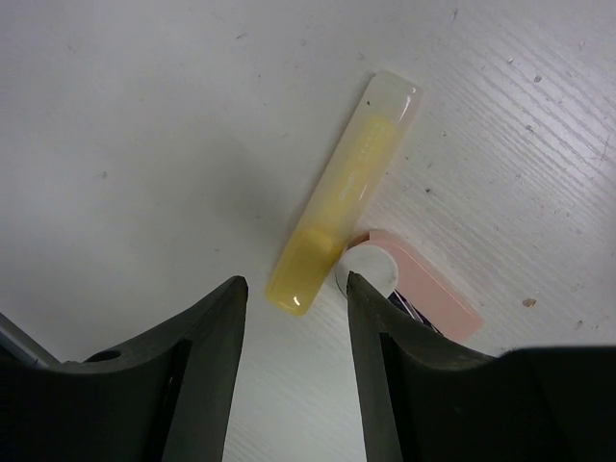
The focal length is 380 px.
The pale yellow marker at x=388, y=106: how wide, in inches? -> Best guess: 0.9 in.
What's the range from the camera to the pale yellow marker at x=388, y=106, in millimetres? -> About 162 mm.
